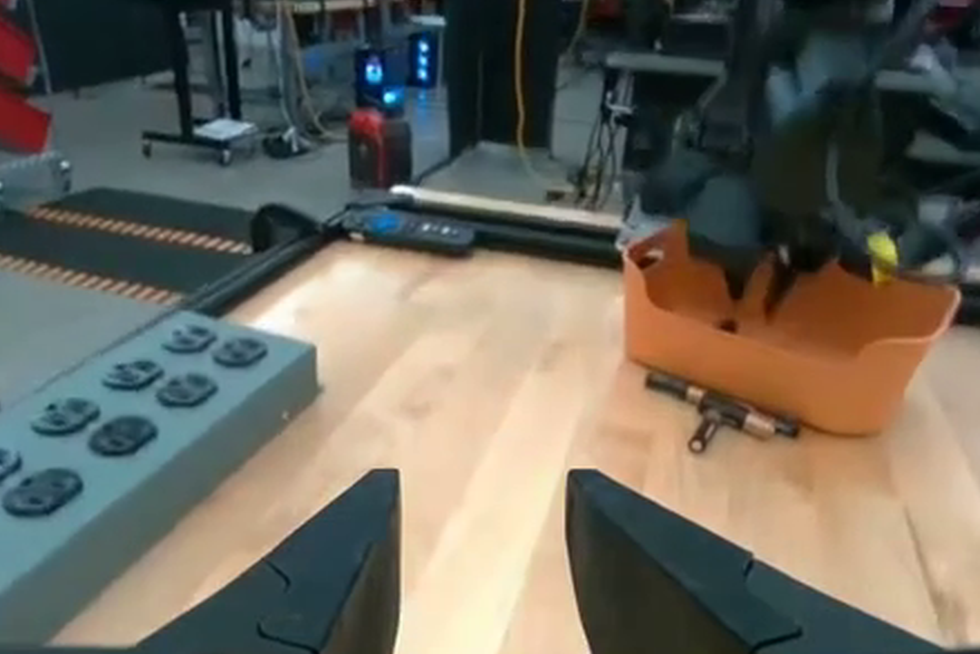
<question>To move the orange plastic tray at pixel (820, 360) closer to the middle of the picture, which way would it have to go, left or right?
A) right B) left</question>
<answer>B</answer>
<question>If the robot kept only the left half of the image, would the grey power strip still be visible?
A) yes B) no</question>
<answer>A</answer>
